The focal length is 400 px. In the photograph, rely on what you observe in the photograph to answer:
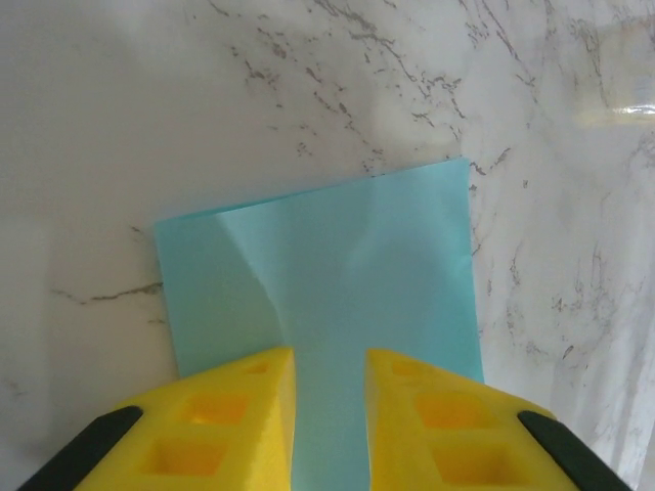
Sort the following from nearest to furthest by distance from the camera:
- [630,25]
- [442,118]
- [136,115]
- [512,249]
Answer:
1. [136,115]
2. [442,118]
3. [512,249]
4. [630,25]

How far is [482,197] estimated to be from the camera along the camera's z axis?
0.449ft

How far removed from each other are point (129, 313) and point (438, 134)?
0.300 ft

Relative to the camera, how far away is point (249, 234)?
3.16 inches

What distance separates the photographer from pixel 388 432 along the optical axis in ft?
0.216

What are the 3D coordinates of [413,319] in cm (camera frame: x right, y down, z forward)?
(2.7, 2.3, 12.2)

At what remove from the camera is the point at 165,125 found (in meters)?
0.067

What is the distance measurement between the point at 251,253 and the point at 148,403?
32 millimetres

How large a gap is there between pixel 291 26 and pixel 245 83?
1.6 cm

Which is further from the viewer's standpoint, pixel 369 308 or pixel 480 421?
pixel 369 308

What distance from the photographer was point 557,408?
0.235m

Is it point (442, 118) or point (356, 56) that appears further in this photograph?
point (442, 118)

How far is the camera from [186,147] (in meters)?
0.070

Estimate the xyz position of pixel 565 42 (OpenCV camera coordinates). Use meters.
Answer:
(0.094, -0.079, 0.156)

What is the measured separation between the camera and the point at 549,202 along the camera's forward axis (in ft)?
0.570

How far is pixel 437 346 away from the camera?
0.440ft

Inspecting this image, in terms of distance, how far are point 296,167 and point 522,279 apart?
0.128m
